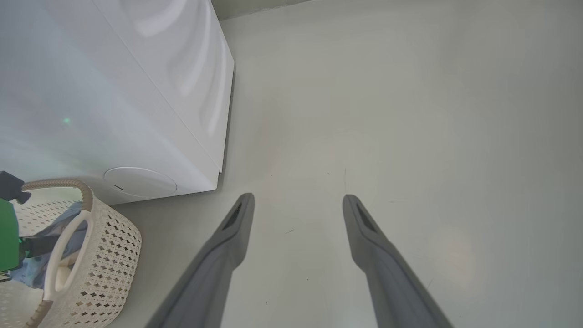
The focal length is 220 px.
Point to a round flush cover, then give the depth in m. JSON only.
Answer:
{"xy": [139, 181], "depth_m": 0.346}

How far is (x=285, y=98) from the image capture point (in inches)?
20.36

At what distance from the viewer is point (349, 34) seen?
2.027 ft

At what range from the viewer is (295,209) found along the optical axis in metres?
0.361

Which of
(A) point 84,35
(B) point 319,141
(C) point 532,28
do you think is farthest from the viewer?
(C) point 532,28

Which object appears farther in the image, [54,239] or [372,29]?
[372,29]

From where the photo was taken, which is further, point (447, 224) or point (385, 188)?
point (385, 188)

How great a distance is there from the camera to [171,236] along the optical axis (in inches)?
15.14

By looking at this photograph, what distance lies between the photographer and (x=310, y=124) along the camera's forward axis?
1.494 ft

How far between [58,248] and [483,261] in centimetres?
50.6

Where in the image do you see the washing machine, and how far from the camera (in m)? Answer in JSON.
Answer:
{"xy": [113, 91], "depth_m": 0.213}

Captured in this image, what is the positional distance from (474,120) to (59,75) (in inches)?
22.44

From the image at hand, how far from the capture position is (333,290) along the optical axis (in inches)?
11.34

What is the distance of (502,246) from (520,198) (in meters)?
0.082

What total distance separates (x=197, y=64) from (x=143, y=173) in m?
0.208

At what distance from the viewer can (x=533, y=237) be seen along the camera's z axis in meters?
0.269

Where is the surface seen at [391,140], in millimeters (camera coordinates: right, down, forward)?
(176, -49, 394)

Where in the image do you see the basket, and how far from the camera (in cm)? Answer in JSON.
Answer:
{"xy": [104, 255], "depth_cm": 31.0}

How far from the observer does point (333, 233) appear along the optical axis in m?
0.328

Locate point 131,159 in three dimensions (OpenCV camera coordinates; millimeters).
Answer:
(-223, -13, 301)
